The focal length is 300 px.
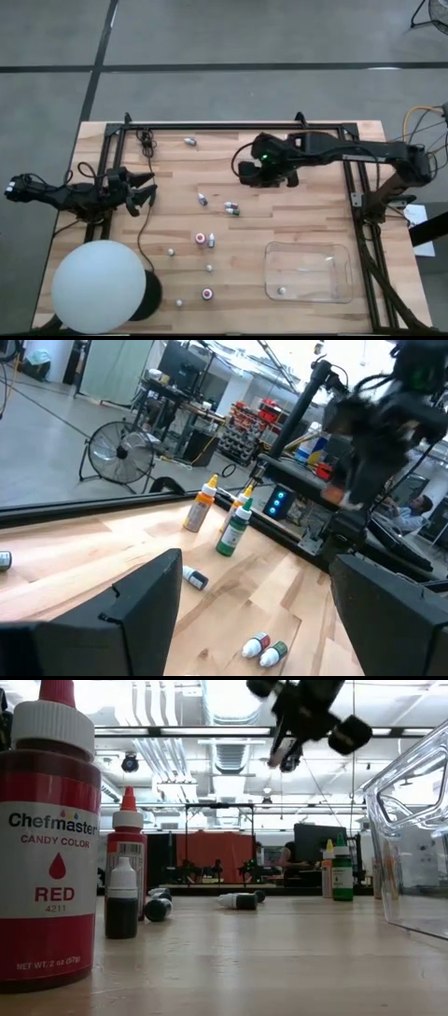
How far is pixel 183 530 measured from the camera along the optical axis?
61.1cm

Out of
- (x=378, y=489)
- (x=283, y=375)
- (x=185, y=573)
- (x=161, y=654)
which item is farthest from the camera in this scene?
(x=283, y=375)

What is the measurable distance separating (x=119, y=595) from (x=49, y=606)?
296mm

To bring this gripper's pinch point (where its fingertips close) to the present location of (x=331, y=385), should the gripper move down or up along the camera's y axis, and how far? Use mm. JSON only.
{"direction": "up", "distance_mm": 396}

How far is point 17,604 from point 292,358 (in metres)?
4.821

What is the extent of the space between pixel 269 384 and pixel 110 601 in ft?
16.186

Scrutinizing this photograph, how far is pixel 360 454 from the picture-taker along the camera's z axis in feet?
1.206

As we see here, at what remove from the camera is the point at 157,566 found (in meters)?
0.087

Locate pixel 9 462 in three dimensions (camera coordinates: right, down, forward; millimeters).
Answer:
(-1729, -364, 2462)

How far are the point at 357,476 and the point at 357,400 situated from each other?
0.091 metres

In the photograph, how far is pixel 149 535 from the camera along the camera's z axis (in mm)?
523

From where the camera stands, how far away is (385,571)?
86mm

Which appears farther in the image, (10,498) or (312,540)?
(10,498)

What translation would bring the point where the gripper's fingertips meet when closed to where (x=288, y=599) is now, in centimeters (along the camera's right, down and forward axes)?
(10.5, 14.8, 44.5)

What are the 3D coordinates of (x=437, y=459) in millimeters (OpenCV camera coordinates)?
(2890, -664, 3984)

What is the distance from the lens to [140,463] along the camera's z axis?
2.831 m

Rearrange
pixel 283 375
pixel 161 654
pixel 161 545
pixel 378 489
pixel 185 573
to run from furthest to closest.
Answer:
pixel 283 375
pixel 161 545
pixel 185 573
pixel 378 489
pixel 161 654

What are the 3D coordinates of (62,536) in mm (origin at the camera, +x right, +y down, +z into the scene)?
(-220, 39, 417)

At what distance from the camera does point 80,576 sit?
362mm

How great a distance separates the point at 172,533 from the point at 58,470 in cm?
258.0

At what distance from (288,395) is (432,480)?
2.358 metres

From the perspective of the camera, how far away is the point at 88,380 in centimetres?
456.0

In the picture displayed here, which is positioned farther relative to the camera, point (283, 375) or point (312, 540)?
point (283, 375)

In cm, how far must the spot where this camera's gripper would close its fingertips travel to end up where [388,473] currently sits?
30.6

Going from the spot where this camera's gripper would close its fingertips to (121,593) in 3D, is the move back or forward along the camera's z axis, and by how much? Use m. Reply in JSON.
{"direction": "back", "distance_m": 0.039}

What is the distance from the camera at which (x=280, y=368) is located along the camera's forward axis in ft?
14.701

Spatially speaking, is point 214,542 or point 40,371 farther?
point 40,371
